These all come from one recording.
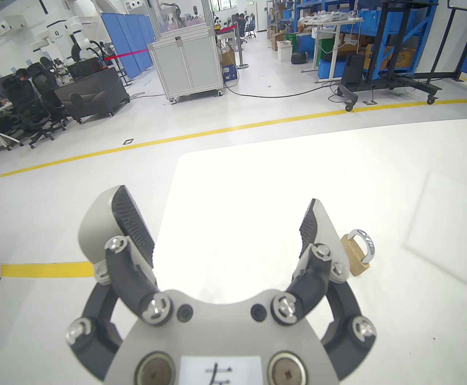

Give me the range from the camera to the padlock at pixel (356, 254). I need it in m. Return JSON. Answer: {"estimate_m": 0.21}
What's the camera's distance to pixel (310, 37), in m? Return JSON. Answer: {"estimate_m": 2.99}
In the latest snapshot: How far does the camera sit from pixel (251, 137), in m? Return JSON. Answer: {"estimate_m": 1.74}
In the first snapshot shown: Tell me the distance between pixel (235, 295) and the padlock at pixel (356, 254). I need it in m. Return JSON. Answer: {"estimate_m": 0.16}
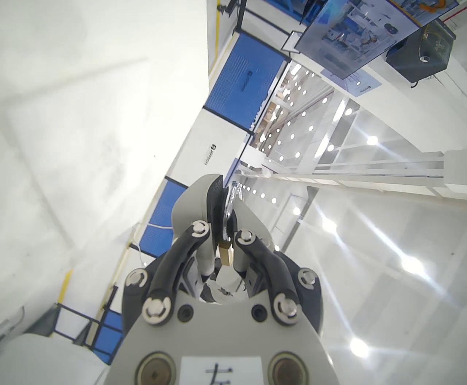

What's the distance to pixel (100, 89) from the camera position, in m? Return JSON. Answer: {"estimate_m": 0.19}
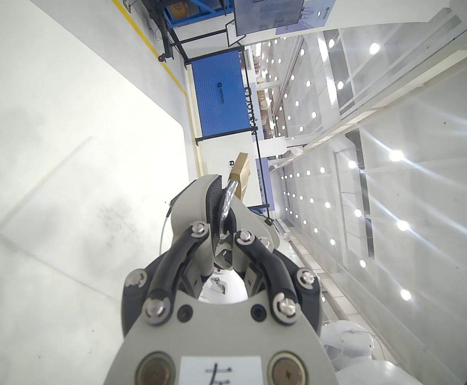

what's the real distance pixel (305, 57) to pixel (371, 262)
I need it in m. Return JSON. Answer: {"estimate_m": 5.46}
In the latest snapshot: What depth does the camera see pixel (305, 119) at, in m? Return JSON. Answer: {"estimate_m": 5.08}
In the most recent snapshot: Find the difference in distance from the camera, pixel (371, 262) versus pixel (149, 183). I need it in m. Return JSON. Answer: {"estimate_m": 3.66}
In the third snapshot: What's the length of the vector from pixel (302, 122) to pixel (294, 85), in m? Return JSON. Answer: {"estimate_m": 1.12}
